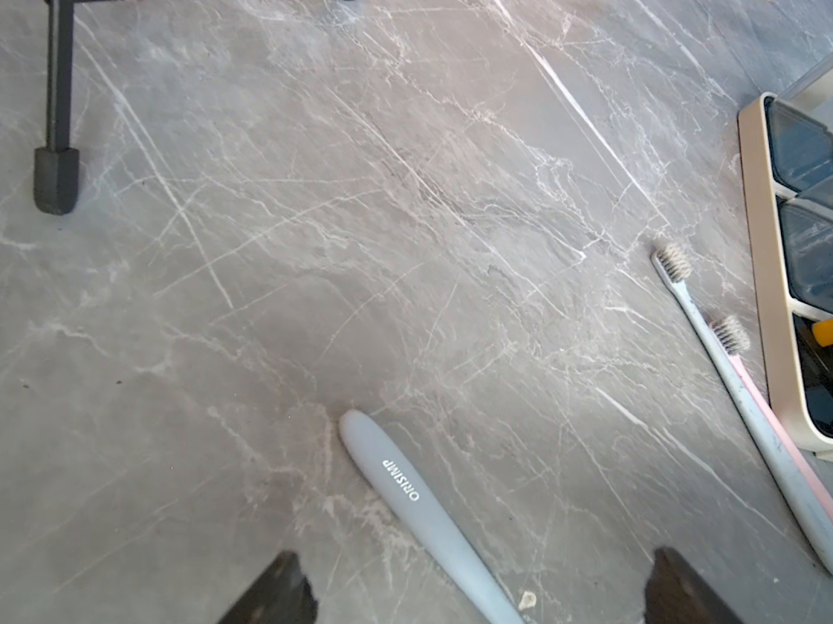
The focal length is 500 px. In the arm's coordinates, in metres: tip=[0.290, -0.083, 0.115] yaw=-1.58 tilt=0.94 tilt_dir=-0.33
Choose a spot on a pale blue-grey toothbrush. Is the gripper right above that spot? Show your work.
Pale blue-grey toothbrush: pixel (423, 512)
Going straight down, the gripper lands at: (371, 550)
Error right in the picture ~ 0.019 m
Error up in the picture ~ 0.011 m
Picture right, in the arm's axes = (cos(yaw), sin(yaw)) = (cos(-1.58), sin(-1.58)) = (-0.009, -1.000)
Picture up, in the arm's axes = (-sin(yaw), cos(yaw)) = (1.000, -0.009)
Move = error right * picture right + error up * picture up = 0.019 * (-0.009, -1.000) + 0.011 * (1.000, -0.009) = (0.011, -0.019) m
Target = tip + move = (0.290, -0.083) + (0.011, -0.019) = (0.301, -0.102) m
Distance to move = sqrt(0.011**2 + (-0.019)**2) = 0.022 m
Lined up (within 0.02 m)? 0.022 >= 0.02, so no
